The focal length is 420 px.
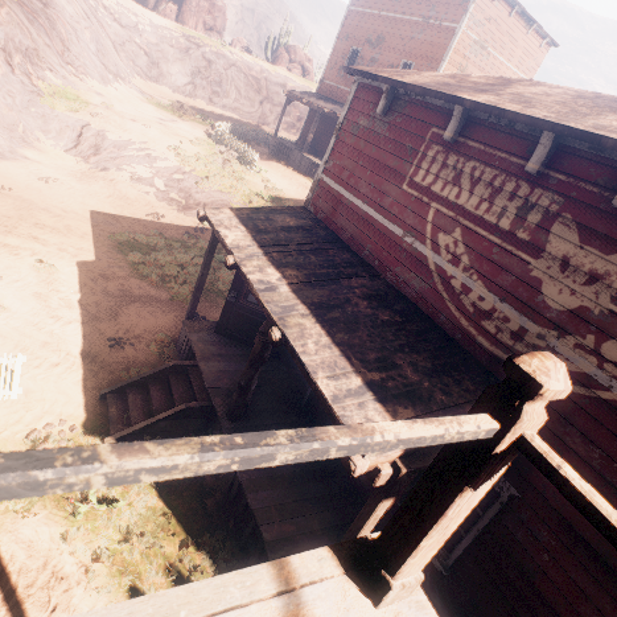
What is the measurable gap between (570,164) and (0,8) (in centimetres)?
2518

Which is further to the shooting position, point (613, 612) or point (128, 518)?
point (128, 518)

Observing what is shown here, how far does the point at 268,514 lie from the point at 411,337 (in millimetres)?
3332

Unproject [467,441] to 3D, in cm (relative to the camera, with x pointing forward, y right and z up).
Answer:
(149, 53, -44)

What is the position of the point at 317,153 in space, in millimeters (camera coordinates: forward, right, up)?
(25452, 511, 9567)

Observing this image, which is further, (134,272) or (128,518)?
(134,272)

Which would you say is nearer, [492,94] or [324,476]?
[492,94]

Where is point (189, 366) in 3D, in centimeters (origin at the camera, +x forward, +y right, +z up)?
(860, -245, -116)

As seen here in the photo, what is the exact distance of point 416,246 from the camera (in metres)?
6.69

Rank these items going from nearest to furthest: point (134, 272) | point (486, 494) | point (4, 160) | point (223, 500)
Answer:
point (223, 500)
point (486, 494)
point (134, 272)
point (4, 160)

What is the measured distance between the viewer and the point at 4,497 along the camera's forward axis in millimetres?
652

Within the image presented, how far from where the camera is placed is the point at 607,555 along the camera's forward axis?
4529 millimetres

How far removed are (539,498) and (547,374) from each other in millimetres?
4621

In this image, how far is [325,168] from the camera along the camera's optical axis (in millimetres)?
8848

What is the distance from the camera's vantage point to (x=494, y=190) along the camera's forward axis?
569 centimetres

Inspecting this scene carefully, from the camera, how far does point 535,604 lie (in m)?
5.06

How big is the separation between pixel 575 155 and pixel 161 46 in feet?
135

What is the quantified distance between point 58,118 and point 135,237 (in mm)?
9824

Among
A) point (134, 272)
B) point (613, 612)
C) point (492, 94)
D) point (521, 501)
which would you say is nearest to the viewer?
point (613, 612)

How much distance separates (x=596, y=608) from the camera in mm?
4602

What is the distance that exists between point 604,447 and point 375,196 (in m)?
4.87

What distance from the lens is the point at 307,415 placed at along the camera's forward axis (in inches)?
337

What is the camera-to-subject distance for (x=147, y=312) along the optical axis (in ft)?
35.8
